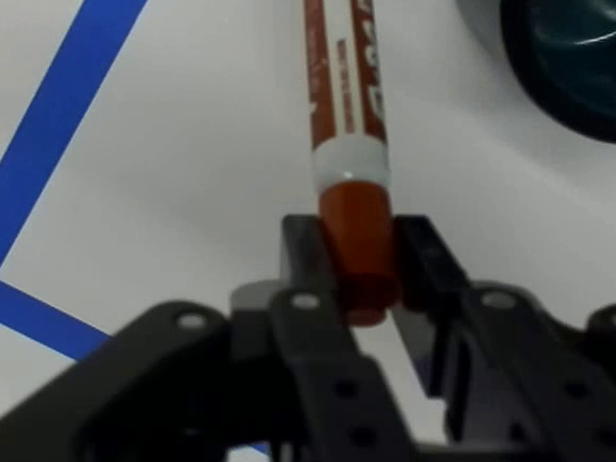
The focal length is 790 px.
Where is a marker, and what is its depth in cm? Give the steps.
Pixel: (345, 112)
Opposite edges: (310, 114), (382, 108)
Span in pixels = sqrt((382 - 310)**2 + (114 - 108)**2) = 72 px
True span ~ 1.7 cm
Distance = focal length * true span / span in pixels = 790 * 1.7 / 72 = 18.7 cm
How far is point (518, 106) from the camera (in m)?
0.34
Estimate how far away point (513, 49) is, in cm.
24.2
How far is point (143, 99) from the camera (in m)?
0.35
